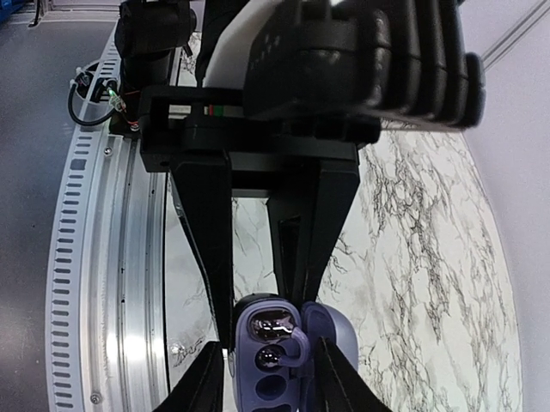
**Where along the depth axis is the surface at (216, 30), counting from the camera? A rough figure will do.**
Approximately 13 centimetres.

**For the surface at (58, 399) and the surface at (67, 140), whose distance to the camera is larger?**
The surface at (67, 140) is more distant.

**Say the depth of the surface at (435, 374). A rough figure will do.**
Roughly 35 centimetres from the viewpoint.

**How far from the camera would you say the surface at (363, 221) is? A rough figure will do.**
41 centimetres, roughly.

